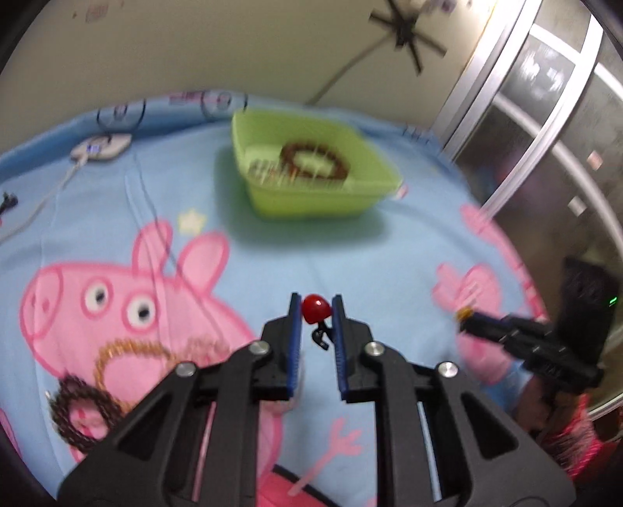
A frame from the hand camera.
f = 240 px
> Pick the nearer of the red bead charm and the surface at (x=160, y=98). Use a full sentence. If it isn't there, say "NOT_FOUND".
The red bead charm and the surface at (x=160, y=98) differ in depth, and the closer of them is the red bead charm.
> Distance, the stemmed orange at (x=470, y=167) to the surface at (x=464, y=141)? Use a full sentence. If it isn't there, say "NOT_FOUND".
NOT_FOUND
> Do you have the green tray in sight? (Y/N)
Y
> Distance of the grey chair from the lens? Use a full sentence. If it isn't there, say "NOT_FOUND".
NOT_FOUND
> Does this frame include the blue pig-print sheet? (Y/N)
Y
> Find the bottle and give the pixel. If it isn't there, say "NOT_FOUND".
NOT_FOUND
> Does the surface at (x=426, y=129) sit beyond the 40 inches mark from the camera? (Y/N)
N
